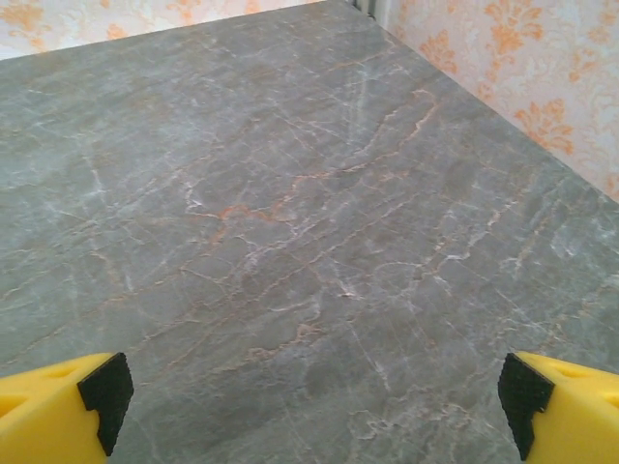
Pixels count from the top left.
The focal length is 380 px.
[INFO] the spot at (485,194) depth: 22.1 cm.
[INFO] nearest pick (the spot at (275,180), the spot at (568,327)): The spot at (568,327).
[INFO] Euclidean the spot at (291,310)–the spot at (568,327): 12.4 cm.
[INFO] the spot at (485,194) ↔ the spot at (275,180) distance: 12.4 cm.
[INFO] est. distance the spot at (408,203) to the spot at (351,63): 16.7 cm.
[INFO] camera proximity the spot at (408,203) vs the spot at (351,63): The spot at (408,203).
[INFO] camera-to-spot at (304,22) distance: 37.6 cm.
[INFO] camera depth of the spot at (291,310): 17.4 cm.
